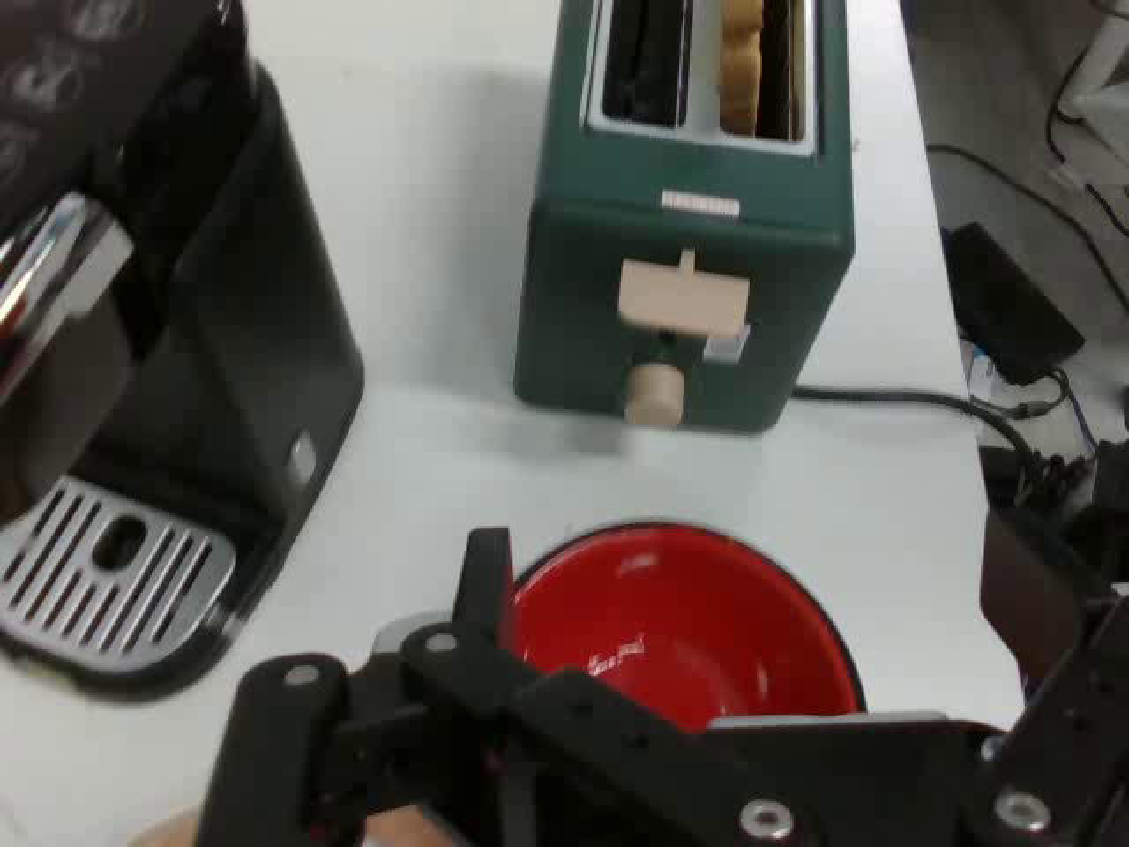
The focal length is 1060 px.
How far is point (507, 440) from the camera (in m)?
0.531
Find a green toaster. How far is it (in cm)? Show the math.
Location: (692, 247)
Opposite edges: (536, 194), (852, 222)
Span in pixels = √((852 − 536)² + (222 − 194)²) = 317 px
Real span ≈ 12.1 cm
Distance from the camera = focal length × real span / span in pixels = 1060 × 12.1 / 317 = 40.5 cm
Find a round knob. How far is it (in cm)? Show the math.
Location: (657, 387)
Opposite edges: (629, 393), (684, 397)
Span in pixels = √((684 − 629)² + (397 − 393)²) = 55 px
Real span ≈ 2.5 cm
Distance from the camera = focal length × real span / span in pixels = 1060 × 2.5 / 55 = 48.2 cm
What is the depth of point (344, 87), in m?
0.640
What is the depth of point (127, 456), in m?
0.471
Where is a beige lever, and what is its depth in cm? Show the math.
Location: (688, 300)
Opposite edges: (622, 284), (746, 300)
Span in pixels = √((746 − 622)² + (300 − 284)²) = 125 px
Real span ≈ 4.8 cm
Distance from the camera = focal length × real span / span in pixels = 1060 × 4.8 / 125 = 40.7 cm
